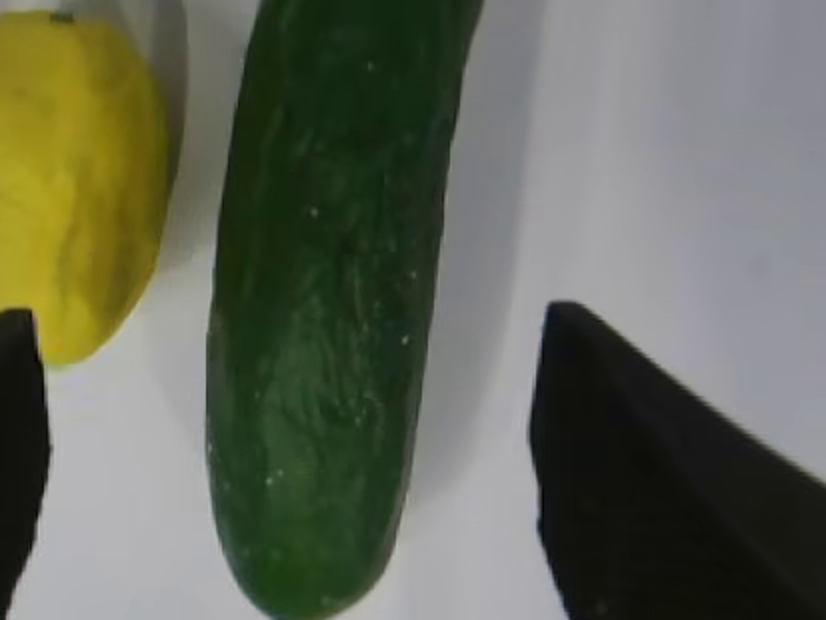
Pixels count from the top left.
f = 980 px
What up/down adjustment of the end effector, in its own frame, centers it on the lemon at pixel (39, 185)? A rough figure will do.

3 mm up.

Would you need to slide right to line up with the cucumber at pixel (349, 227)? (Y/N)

Y.

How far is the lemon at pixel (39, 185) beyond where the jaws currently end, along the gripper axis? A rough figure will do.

49 mm.

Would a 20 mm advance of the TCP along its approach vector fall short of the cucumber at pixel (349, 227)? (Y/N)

Y.

